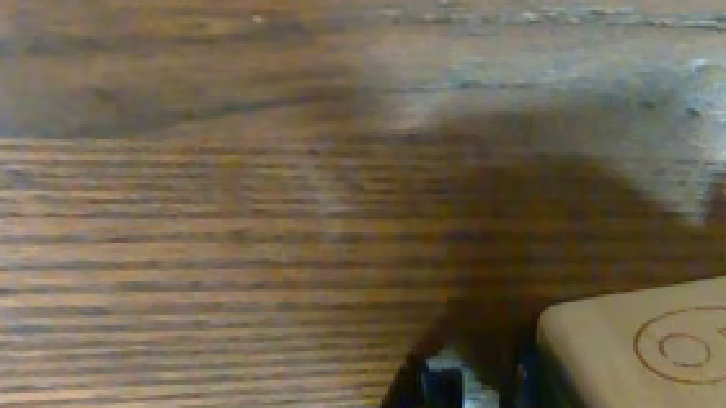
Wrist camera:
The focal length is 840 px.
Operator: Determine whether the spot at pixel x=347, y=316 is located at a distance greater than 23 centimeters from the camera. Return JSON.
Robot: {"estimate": false}
